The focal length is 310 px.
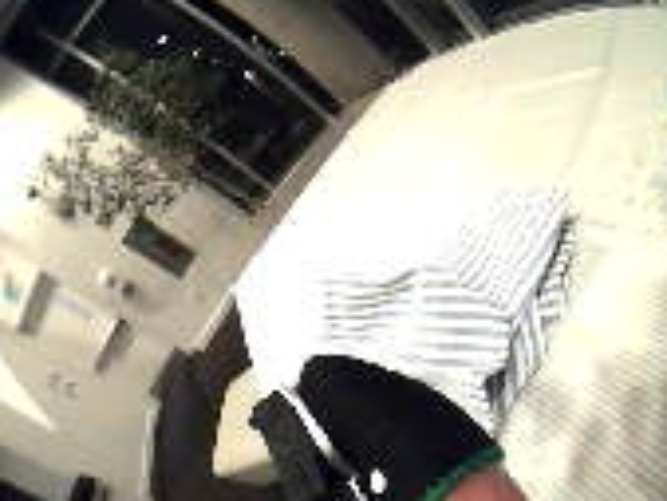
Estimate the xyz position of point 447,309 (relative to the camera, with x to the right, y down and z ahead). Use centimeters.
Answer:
(9.0, 4.4, 22.7)

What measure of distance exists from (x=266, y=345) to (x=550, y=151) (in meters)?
0.545

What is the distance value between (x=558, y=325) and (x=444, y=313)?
90mm

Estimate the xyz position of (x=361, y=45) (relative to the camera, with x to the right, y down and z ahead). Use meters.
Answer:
(0.228, -1.678, 2.254)

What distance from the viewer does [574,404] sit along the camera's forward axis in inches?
5.93

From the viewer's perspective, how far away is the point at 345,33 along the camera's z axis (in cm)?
217.5

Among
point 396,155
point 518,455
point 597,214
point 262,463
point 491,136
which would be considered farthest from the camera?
point 262,463

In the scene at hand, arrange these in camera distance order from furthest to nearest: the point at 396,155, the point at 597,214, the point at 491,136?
1. the point at 396,155
2. the point at 491,136
3. the point at 597,214

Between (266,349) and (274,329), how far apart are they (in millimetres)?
43

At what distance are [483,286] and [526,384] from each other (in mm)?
90

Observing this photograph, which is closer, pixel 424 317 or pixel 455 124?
pixel 424 317

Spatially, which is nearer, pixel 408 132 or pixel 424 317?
pixel 424 317

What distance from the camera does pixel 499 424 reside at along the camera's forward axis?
0.180 meters

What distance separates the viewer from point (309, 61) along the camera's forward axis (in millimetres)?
2277

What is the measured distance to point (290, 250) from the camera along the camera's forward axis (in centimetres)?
75.3

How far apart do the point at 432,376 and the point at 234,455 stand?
41.38 inches

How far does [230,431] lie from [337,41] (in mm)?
2696

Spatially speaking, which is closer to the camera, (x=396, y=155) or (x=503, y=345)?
(x=503, y=345)

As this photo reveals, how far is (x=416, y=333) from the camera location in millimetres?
239

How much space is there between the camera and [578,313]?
186mm

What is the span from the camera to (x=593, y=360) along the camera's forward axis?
0.157 m

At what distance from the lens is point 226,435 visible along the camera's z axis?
102.9cm

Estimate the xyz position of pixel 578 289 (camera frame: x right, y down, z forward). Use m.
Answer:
(0.190, 0.024, 0.197)
